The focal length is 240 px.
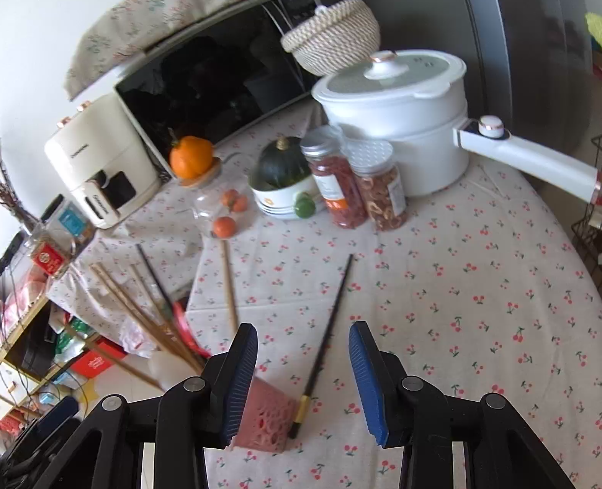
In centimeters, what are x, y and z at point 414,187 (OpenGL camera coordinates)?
(16.5, 8.4, -38.7)

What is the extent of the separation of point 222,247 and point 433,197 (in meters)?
0.377

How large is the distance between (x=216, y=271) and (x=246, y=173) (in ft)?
0.648

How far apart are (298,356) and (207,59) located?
0.549 meters

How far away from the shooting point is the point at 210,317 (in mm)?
416

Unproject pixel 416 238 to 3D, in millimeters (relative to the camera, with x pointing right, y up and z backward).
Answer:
(159, 9, -368)

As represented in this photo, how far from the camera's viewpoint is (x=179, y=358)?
0.719 feet

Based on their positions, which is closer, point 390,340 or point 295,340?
point 390,340

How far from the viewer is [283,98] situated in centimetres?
57.0

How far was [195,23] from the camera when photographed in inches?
15.51

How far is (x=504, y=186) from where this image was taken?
0.354m

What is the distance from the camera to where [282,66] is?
1.726ft

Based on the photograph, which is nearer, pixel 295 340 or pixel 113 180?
pixel 295 340

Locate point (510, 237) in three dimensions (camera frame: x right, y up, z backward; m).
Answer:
(0.278, 0.011, -0.302)

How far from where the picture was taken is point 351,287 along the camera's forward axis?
36.0 cm

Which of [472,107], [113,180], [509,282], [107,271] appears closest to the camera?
[509,282]

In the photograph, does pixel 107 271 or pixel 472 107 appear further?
pixel 107 271

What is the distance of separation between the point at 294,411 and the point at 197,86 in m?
0.576

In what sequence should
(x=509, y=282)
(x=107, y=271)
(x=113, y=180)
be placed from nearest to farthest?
(x=509, y=282) < (x=113, y=180) < (x=107, y=271)

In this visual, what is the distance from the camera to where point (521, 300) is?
24.8 centimetres

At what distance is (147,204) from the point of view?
2.016ft

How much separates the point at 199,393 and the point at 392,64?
43.0cm

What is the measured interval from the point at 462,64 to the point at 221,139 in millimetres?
481
